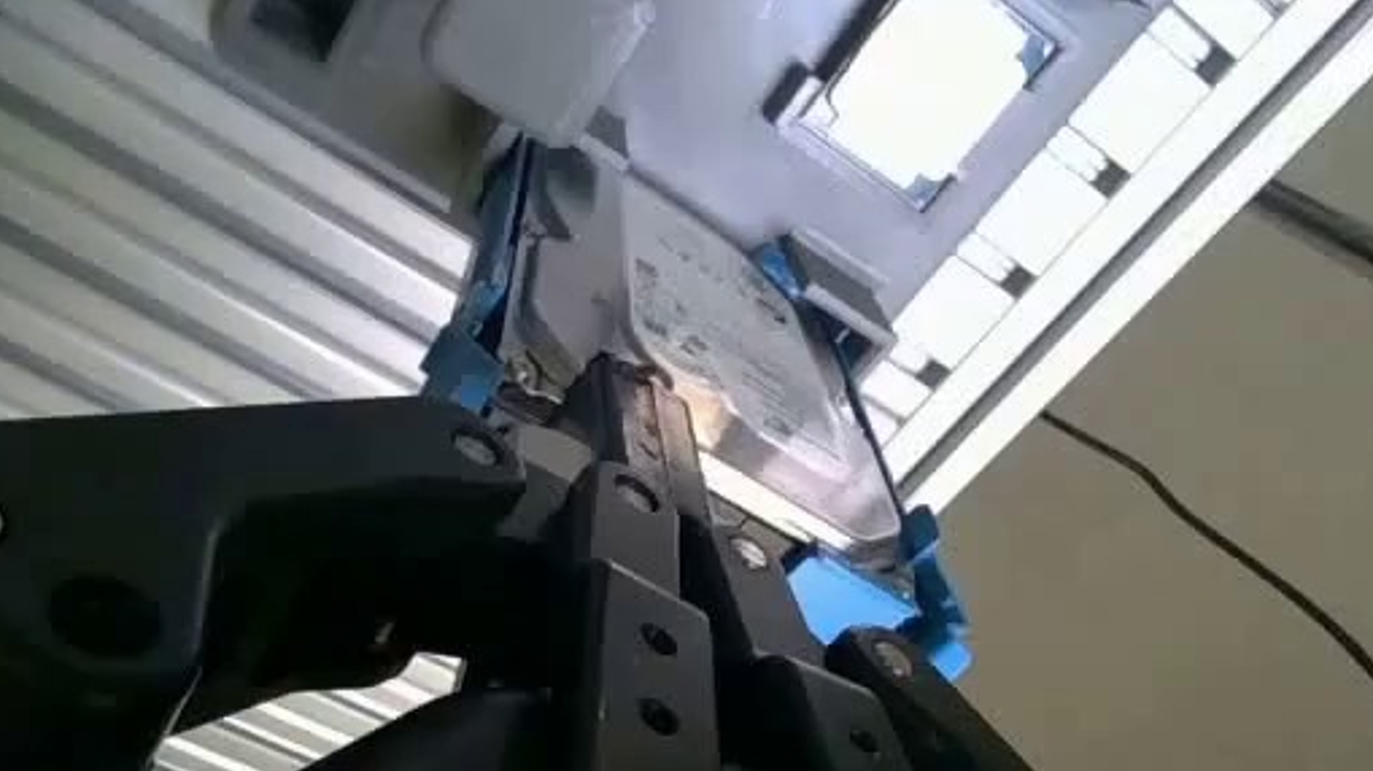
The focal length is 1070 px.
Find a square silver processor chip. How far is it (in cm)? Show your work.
Pixel: (953, 52)
Edge pixels: (865, 39), (983, 137)
Apparent size = sqrt((983 - 865)**2 + (137 - 39)**2) = 153 px
True size ~ 4.3 cm
Distance = focal length * true size / apparent size = 1070 * 4.3 / 153 = 30.1 cm
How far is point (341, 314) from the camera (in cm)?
34.1
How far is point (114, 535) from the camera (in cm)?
7.7
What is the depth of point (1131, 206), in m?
0.324
